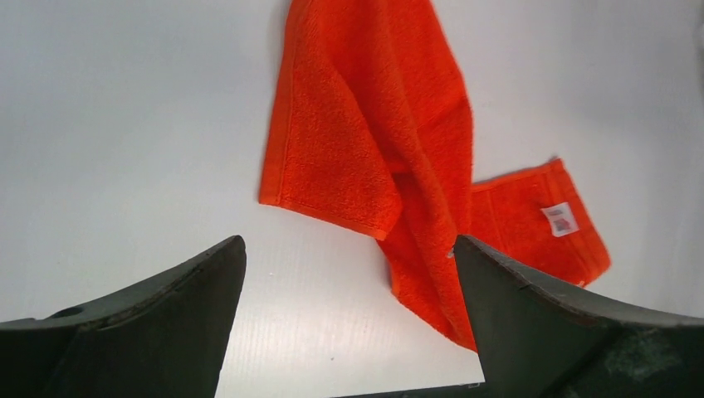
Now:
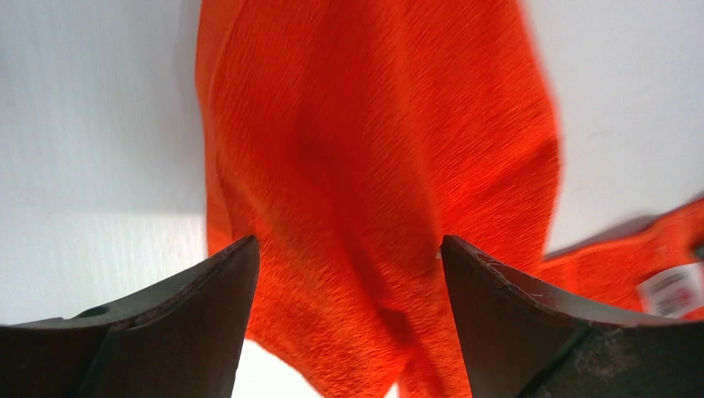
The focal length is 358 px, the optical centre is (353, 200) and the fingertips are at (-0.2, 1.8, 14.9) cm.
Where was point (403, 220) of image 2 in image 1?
[401, 118]
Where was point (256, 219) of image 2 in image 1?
[311, 100]
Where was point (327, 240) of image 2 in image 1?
[359, 118]
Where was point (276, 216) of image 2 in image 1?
[325, 95]
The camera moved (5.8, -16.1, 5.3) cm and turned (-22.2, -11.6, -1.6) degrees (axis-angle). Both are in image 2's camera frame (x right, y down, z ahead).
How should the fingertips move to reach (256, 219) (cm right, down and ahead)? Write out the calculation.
In image 1: (311, 100)
Lens distortion: small
Without the rotation = (311, 100) rotated by (22.2, 11.6, 1.6) degrees = (389, -78)
Parallax in y = -78 - 219 = -297 px
Pixels from centre = -78 - 200 = -278 px
Depth = (focal length · move down - pixels from centre · move ahead) / parallax = (358 · (-16.1) - (-278) · 5.3) / (-297) = (-5763.8 - (-1473.4)) / (-297) = -4290.4 / (-297) = 14.4 cm
Right of the camera = (x - centre x) · depth / focal length = (256 - 353) · 14.4 / 358 = -3.9 cm
Down from the camera = (y - centre y) · depth / focal length = (219 - 200) · 14.4 / 358 = 0.8 cm
From the fingertips = (right, down, depth) - fingertips = (-3.9, 0.8, 14.4) - (-0.2, 1.8, 14.9) = (-3.7, -1.0, -0.5) cm
Between the fingers? maybe
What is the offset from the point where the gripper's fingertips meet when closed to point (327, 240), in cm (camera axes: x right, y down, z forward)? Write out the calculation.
In image 1: (359, 118)
Lens distortion: small
Without the rotation = (359, 118) rotated by (22.2, 11.6, 1.6) degrees = (447, -56)
Parallax in y = -56 - 240 = -296 px
Pixels from centre = -56 - 200 = -256 px
Depth = (focal length · move down - pixels from centre · move ahead) / parallax = (358 · (-16.1) - (-256) · 5.3) / (-296) = (-5763.8 - (-1356.8)) / (-296) = -4407 / (-296) = 14.9 cm
Right of the camera = (x - centre x) · depth / focal length = (327 - 353) · 14.9 / 358 = -1.1 cm
Down from the camera = (y - centre y) · depth / focal length = (240 - 200) · 14.9 / 358 = 1.7 cm
From the fingertips = (right, down, depth) - fingertips = (-1.1, 1.7, 14.9) - (-0.2, 1.8, 14.9) = (-0.9, -0.1, 0.0) cm
Between the fingers? yes
